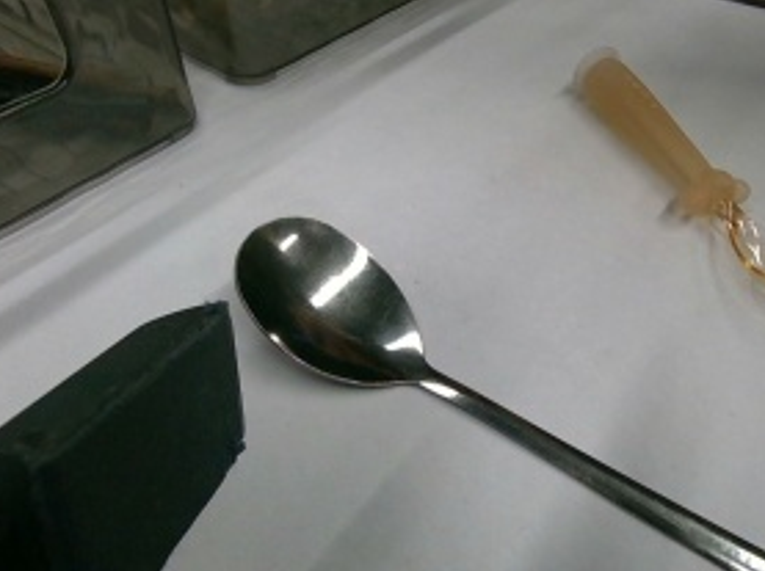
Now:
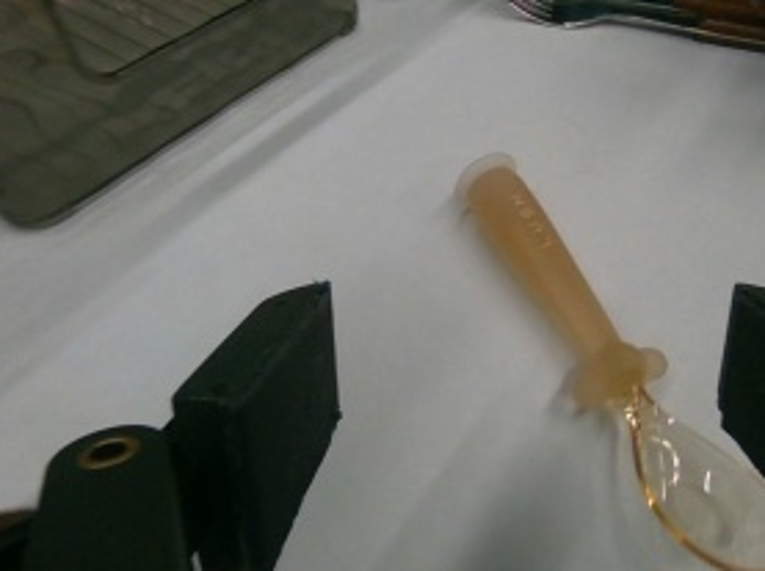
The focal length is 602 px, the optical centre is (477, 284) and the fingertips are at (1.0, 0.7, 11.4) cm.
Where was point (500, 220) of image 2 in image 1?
[611, 95]
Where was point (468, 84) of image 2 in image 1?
[564, 18]
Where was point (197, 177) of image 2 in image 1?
[364, 62]
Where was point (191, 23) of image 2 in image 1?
out of view
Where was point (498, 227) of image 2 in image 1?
[609, 101]
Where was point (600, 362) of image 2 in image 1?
[700, 181]
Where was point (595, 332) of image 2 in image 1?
[692, 163]
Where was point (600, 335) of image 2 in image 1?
[697, 165]
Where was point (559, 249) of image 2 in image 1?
[661, 110]
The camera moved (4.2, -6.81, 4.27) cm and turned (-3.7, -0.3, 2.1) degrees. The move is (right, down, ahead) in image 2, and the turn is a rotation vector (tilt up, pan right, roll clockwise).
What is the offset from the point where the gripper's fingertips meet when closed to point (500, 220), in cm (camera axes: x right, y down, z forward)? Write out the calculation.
In image 1: (611, 95)
Lens distortion: small
With the camera's turn undone = (611, 95) rotated by (3.7, 0.3, -2.1) degrees = (610, 46)
Parallax in y = 46 − 220 = -174 px
Pixels from centre = 46 − 284 = -238 px
Depth = (focal length × move down − pixels from centre × move ahead) ÷ parallax = (602 × (-6.81) − (-238) × 4.27) ÷ (-174) = (-4099.62 − (-1016.26)) ÷ (-174) = -3083.36 ÷ (-174) = 17.7 cm
Right of the camera = (x − centre x) × depth ÷ focal length = (500 − 477) × 17.7 ÷ 602 = 0.7 cm
Down from the camera = (y − centre y) × depth ÷ focal length = (220 − 284) × 17.7 ÷ 602 = -1.9 cm
Offset = (right, down, depth) − fingertips = (0.7, -1.9, 17.7) − (1.0, 0.7, 11.4) = (-0.3, -2.6, 6.3) cm
Between the fingers? no
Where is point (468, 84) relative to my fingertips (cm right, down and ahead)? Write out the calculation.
In image 1: (564, 18)
Lens distortion: small
With the camera's turn undone = (564, 18) rotated by (3.7, 0.3, -2.1) degrees = (559, -33)
Parallax in y = -33 − 84 = -117 px
Pixels from centre = -33 − 284 = -317 px
Depth = (focal length × move down − pixels from centre × move ahead) ÷ parallax = (602 × (-6.81) − (-317) × 4.27) ÷ (-117) = (-4099.62 − (-1353.59)) ÷ (-117) = -2746.03 ÷ (-117) = 23.5 cm
Right of the camera = (x − centre x) × depth ÷ focal length = (468 − 477) × 23.5 ÷ 602 = -0.4 cm
Down from the camera = (y − centre y) × depth ÷ focal length = (84 − 284) × 23.5 ÷ 602 = -7.8 cm
Offset = (right, down, depth) − fingertips = (-0.4, -7.8, 23.5) − (1.0, 0.7, 11.4) = (-1.4, -8.5, 12.1) cm
Between the fingers? no
